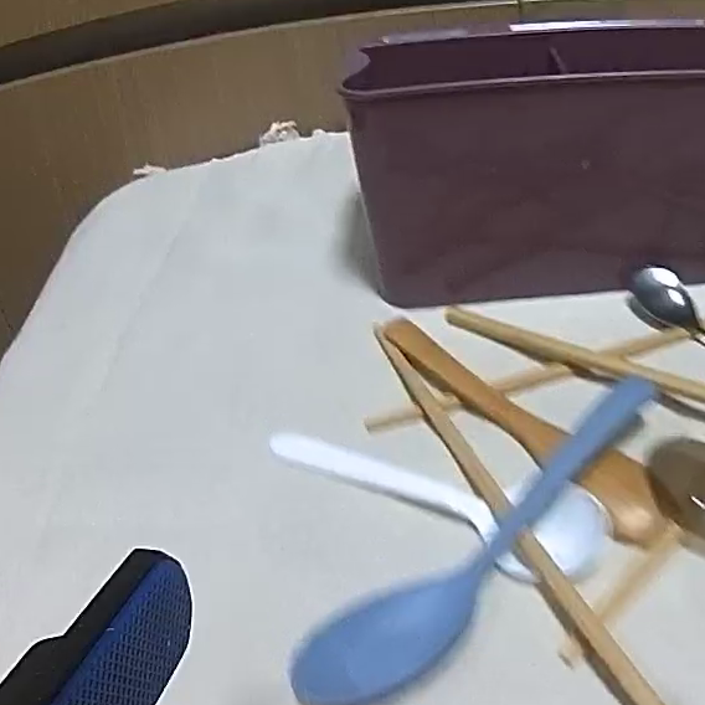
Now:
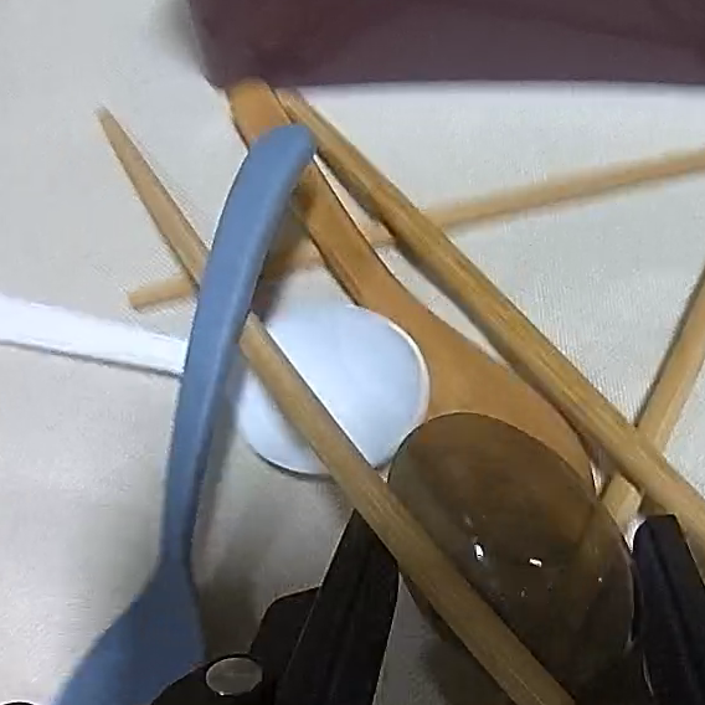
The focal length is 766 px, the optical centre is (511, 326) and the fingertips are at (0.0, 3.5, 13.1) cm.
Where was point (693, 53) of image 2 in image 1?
[698, 262]
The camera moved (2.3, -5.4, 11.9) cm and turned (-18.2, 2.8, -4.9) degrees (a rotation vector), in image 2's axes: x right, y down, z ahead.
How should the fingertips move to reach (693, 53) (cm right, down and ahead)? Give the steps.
Match in image 1: (698, 262)
Lens distortion: too large to triangulate
Depth ≈ 20.5 cm
Right of the camera ≈ 5.2 cm
Down from the camera ≈ -7.8 cm
Offset = (right, down, depth) − fingertips = (5.2, -7.8, 20.5) − (0.0, 3.5, 13.1) = (5.2, -11.3, 7.4) cm
Between the fingers? no
